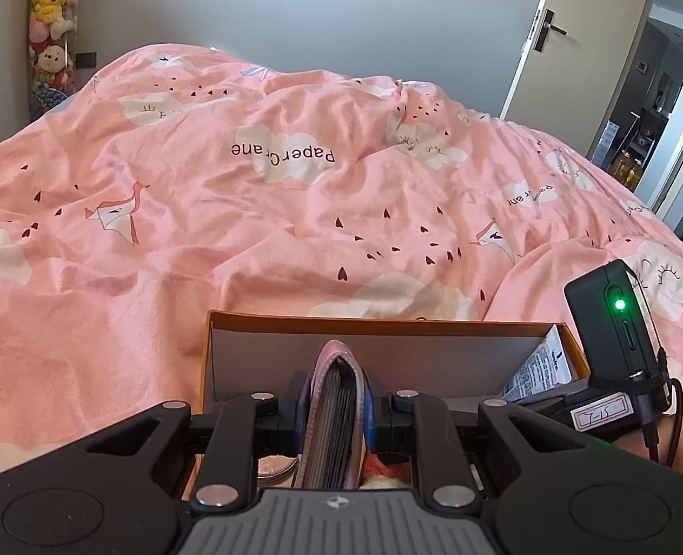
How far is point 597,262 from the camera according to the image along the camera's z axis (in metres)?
0.58

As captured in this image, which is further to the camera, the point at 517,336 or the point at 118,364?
the point at 517,336

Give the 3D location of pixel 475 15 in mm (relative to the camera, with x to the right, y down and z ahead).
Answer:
(704, -1371, 1709)

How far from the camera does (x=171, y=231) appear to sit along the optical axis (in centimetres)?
43.6

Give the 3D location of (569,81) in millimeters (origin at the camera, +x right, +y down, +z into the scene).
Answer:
(1344, -1152, 1902)

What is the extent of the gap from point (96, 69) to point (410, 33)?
5.446 ft

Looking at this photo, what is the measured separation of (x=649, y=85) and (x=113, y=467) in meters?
5.70

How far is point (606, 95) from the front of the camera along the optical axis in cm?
197.4

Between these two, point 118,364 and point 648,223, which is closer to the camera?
point 118,364

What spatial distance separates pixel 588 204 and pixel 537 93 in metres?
1.52

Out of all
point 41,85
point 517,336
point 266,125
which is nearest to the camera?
point 517,336

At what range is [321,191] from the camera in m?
0.58

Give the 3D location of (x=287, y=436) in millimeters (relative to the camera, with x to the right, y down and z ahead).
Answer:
(-13, 40, 96)

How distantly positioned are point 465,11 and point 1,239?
85.62 inches

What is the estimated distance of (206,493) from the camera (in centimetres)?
6.0

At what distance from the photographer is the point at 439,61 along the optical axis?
188.5 centimetres

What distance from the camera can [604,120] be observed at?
2.11m

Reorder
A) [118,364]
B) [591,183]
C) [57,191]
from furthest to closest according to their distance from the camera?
[591,183]
[57,191]
[118,364]

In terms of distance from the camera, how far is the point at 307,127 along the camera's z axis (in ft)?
2.14

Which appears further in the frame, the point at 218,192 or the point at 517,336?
the point at 218,192

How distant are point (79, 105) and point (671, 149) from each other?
12.116ft

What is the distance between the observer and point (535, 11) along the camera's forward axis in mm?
1661

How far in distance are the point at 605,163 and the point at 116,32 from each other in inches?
173.80
